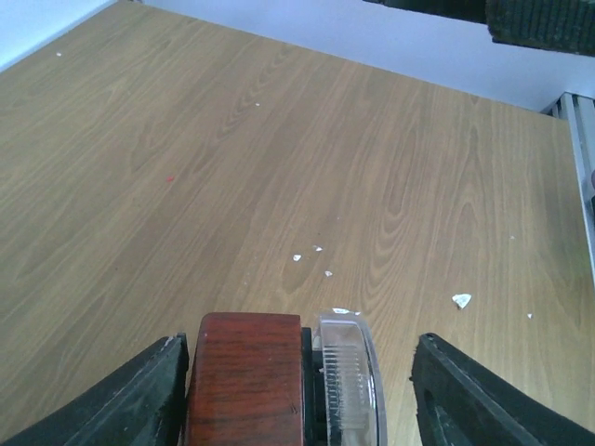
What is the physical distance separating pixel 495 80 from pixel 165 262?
20.81 inches

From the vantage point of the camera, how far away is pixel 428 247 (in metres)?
0.348

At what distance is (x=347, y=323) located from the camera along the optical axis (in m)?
0.095

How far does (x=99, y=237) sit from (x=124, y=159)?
9.8 cm

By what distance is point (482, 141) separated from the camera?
0.450 meters

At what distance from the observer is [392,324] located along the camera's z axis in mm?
300

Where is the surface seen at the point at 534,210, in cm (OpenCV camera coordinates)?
(25.7, -1.8, 39.0)

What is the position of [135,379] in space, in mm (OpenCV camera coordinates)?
(-31, 29, 69)

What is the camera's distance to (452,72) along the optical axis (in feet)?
1.773

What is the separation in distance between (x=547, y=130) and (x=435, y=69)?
0.581ft

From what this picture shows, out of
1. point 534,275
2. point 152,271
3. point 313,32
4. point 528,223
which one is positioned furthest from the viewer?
point 313,32

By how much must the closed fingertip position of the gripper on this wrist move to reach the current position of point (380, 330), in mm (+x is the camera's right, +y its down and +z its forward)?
(68, 50, 200)

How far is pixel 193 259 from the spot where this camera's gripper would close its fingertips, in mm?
240

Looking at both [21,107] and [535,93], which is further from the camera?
[535,93]

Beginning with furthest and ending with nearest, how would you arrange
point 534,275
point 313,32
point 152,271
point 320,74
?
point 313,32 > point 320,74 > point 534,275 > point 152,271

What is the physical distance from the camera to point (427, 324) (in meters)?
0.302

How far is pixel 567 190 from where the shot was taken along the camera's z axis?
0.413 meters

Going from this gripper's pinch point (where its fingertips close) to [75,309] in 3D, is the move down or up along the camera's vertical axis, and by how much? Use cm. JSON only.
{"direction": "down", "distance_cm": 3.1}

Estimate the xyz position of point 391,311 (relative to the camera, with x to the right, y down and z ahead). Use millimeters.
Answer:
(81, 71, 306)

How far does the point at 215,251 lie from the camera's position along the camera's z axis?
32.5 centimetres

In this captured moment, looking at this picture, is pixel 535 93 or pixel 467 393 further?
pixel 535 93

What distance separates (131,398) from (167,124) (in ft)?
1.304

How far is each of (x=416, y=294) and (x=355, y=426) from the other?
25.2 cm

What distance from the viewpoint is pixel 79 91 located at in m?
0.436

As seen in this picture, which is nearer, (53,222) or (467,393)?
(467,393)

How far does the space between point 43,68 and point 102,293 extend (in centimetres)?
34.3

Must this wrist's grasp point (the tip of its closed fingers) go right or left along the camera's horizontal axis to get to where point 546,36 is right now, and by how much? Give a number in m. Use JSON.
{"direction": "right", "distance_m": 0.052}
